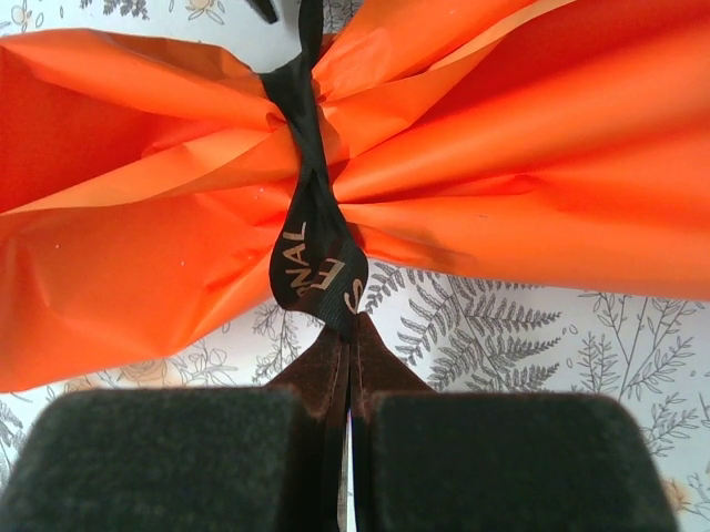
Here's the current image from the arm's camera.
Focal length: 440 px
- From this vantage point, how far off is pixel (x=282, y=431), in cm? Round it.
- Estimated at 3 cm.
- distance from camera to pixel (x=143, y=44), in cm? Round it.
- Close to 15 cm.
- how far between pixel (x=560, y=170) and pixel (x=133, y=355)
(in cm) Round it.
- roughly 18 cm
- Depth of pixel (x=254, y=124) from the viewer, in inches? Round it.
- It's about 6 in away.
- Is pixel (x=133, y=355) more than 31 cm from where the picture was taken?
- No.
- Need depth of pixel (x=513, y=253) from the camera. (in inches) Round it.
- Pixel (x=513, y=253) sits about 6 in away.
